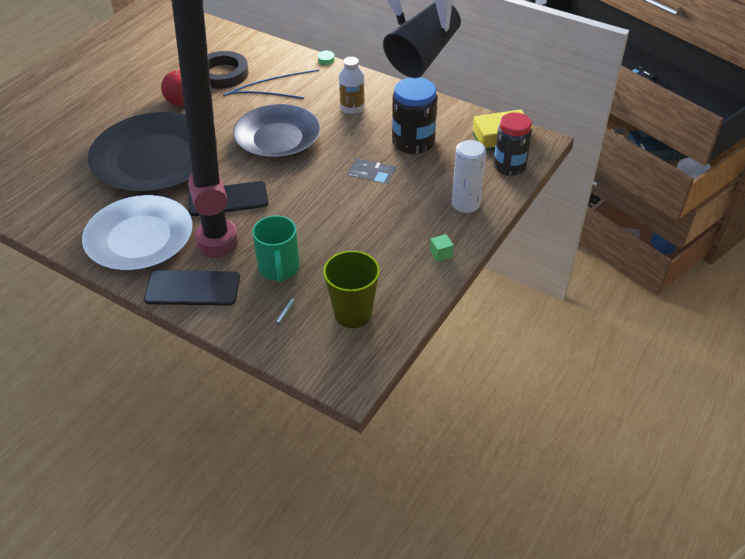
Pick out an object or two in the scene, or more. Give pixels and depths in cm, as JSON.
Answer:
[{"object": "plate", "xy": [276, 130], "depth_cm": 173.9}]

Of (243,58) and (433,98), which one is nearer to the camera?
(433,98)

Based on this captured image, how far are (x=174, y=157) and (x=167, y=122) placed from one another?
109mm

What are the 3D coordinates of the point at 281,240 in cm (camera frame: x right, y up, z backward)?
(-16.0, 6.9, -147.8)

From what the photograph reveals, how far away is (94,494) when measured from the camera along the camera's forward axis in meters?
1.910

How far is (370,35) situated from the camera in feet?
6.824

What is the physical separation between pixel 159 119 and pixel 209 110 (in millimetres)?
497

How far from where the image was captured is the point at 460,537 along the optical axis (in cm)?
183.2

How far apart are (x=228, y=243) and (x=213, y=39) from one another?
0.731 meters

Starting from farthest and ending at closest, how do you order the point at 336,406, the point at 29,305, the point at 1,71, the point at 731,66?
1. the point at 1,71
2. the point at 29,305
3. the point at 731,66
4. the point at 336,406

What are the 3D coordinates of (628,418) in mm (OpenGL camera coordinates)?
(621, -335, -2041)

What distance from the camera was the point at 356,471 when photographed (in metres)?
1.946

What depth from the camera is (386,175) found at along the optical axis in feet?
5.380

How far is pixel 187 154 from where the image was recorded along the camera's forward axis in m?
1.684

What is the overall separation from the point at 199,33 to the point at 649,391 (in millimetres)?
1441

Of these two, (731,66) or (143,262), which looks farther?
(731,66)

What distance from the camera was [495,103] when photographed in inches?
78.93

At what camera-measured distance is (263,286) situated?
4.730ft
